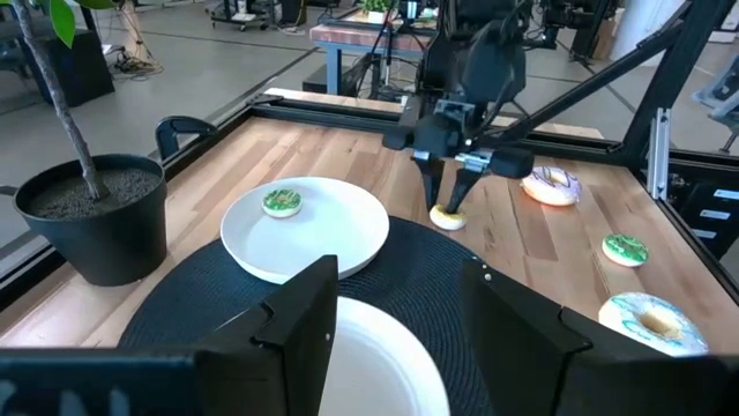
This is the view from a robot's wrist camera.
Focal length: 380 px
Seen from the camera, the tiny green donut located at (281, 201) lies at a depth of 48.4 cm.
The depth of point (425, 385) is 28.5 cm.
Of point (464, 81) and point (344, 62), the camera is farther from point (344, 62).
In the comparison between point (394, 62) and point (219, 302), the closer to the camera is point (219, 302).
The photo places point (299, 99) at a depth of 83.4 cm.
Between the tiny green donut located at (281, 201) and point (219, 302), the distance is 16.0 cm.
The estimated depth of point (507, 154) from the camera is 42.6 cm.
